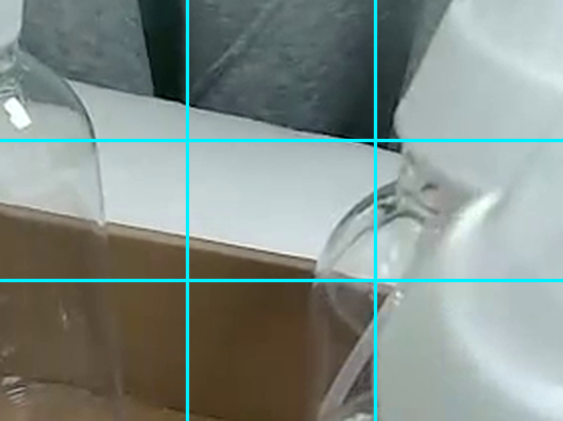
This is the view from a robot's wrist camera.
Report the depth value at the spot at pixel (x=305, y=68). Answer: 36.8 cm
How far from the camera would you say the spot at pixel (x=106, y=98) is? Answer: 36.4 cm
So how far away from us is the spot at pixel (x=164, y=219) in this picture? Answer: 30.0 cm
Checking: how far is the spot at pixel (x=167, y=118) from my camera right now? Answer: 35.4 cm
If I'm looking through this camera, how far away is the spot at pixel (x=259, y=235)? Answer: 29.5 cm
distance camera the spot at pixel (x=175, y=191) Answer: 31.3 cm
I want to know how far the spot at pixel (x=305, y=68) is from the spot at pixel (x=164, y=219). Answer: 10.2 cm
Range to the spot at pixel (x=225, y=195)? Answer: 31.1 cm
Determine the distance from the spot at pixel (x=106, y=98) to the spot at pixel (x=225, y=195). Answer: 8.2 cm
